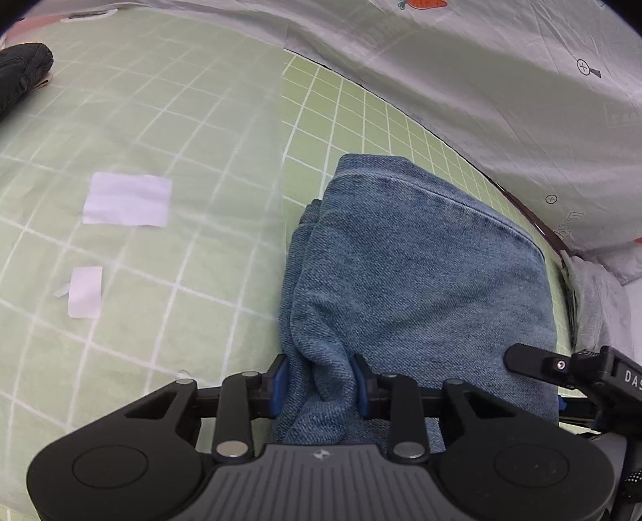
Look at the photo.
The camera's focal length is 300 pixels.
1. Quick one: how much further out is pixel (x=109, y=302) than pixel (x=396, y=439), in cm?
6.6
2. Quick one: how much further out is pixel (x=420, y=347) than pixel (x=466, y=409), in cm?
7.6
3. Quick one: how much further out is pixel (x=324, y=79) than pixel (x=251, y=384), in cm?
22.2
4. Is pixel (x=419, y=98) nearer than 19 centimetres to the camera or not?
no
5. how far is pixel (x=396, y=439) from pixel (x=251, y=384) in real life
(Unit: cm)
5.5
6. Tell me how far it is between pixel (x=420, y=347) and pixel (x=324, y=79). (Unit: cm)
35.5
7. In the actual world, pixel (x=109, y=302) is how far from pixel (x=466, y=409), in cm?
16.5
